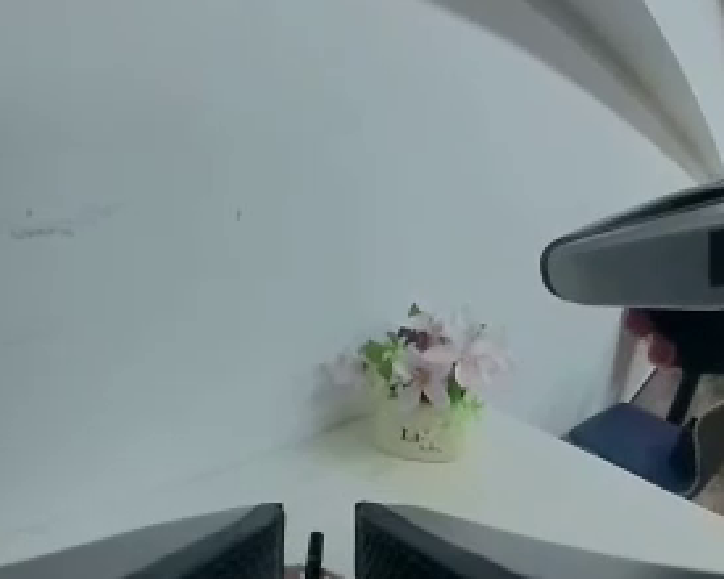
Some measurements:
### quick q: the spot at 306,146 under 60 centimetres from the cam? (Y/N)
Y.

### Ranking the spot at 430,340 and the spot at 633,119 by distance from the camera, which comes out farther?
The spot at 633,119.

### How far is the spot at 591,17 from me, looking through this camera? Roughly is fine. Don't use digits.
Seventy-two centimetres.

### Does the spot at 196,198 lie farther from the camera than the spot at 406,175? (Y/N)
N.

### From this vantage point, how far off is the spot at 475,253? Roughly is fine. Don't use digits.
Sixty-five centimetres.

### Give the 3D distance separating the spot at 430,340 and the spot at 633,119. Roughly is fine. Don't use digits.
One hundred seventeen centimetres.

### Tell me the distance between the spot at 406,175 and the spot at 196,198. Roughly is fine. Don't use digits.
Twenty-eight centimetres.

